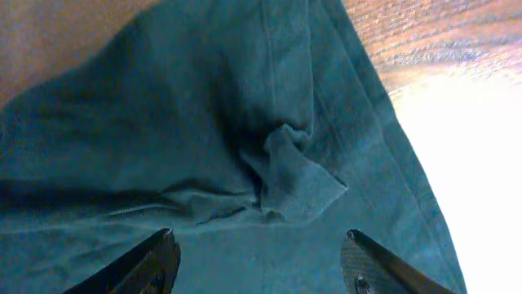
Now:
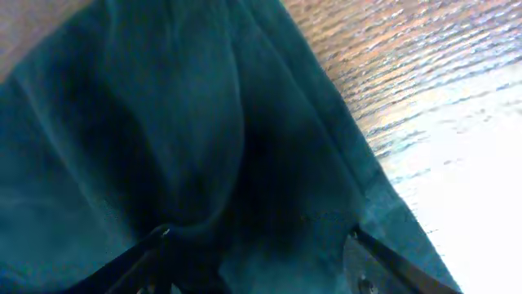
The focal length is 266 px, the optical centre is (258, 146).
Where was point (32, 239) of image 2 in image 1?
[78, 173]
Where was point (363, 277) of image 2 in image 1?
on the gripper
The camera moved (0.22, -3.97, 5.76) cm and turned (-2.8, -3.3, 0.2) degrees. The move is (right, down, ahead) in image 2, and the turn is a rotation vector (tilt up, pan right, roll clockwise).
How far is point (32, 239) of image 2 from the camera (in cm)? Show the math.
In image 1: (78, 173)
Lens distortion: small
With the camera's turn undone = (78, 173) rotated by (2.8, 3.3, -0.2) degrees = (100, 160)
Shift in y = 160 − 239 = -79 px
Pixels from centre = 160 − 146 = 14 px
Depth = (focal length × move down − pixels from centre × move ahead) / shift = (266 × (-3.97) − 14 × 5.76) / (-79) = (-1056.02 − 80.64) / (-79) = -1136.66 / (-79) = 14.4 cm
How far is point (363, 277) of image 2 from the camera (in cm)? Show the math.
In image 1: it moves with the camera, so can't triangulate
Depth by eye ≈ 8.0 cm
